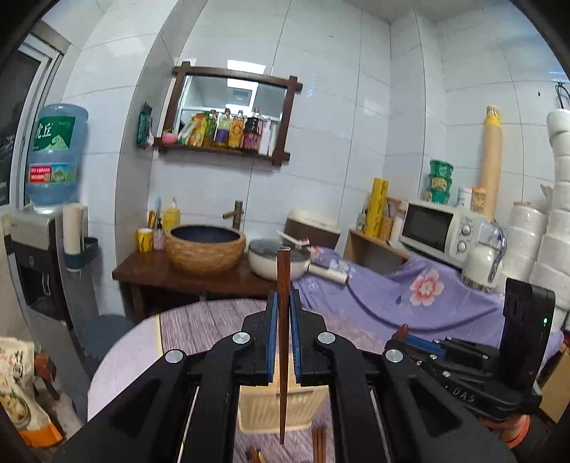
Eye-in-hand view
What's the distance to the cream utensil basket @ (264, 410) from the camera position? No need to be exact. about 25 cm
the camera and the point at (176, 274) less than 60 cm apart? no
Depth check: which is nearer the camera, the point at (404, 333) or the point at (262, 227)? the point at (404, 333)
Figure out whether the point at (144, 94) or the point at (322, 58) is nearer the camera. the point at (144, 94)
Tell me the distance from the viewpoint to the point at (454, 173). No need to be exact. about 102 cm
